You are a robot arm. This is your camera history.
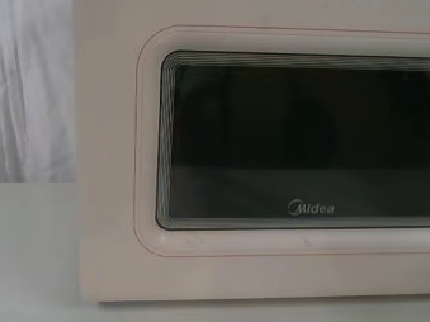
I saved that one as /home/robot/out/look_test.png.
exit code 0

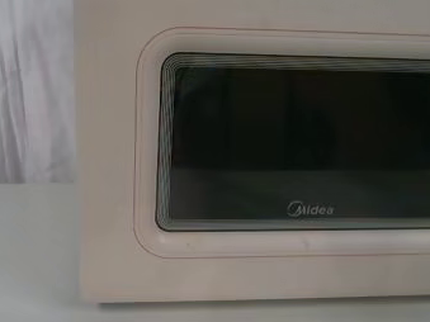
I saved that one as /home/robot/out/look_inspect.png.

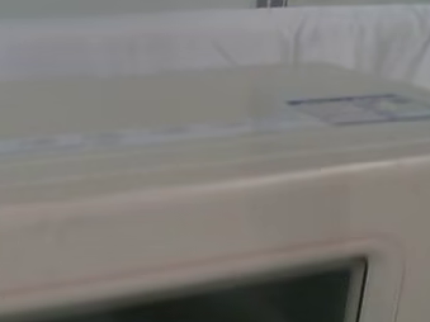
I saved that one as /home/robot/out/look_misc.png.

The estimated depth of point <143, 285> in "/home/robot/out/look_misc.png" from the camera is two hundred twenty-one millimetres.
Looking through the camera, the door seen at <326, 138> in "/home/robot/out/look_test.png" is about three hundred fifty-nine millimetres away.
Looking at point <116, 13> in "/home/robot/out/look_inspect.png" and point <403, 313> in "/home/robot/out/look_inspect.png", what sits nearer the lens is point <116, 13> in "/home/robot/out/look_inspect.png".
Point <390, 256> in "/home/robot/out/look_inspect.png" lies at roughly three hundred ninety-eight millimetres from the camera.
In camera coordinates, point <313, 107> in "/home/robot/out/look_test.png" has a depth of three hundred forty-seven millimetres.
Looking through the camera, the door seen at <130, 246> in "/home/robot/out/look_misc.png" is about two hundred eleven millimetres away.
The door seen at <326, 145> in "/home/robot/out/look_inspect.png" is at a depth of three hundred sixty-one millimetres.
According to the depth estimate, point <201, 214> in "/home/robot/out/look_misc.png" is two hundred nineteen millimetres from the camera.
